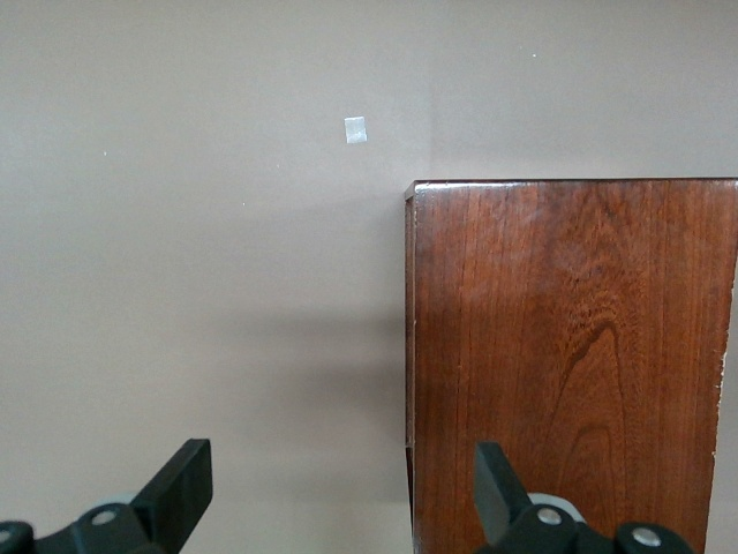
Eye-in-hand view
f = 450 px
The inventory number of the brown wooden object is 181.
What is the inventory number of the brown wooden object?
Number 181
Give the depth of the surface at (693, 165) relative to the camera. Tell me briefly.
Its depth is about 54.2 cm.
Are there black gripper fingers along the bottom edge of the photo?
Yes, two black gripper fingers are visible at the bottom.
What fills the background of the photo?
A plain greyish wall or surface
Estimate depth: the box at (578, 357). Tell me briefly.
It's about 36.7 cm away.
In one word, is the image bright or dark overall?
Bright
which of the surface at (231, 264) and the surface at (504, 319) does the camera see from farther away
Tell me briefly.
The farther one is the surface at (231, 264).
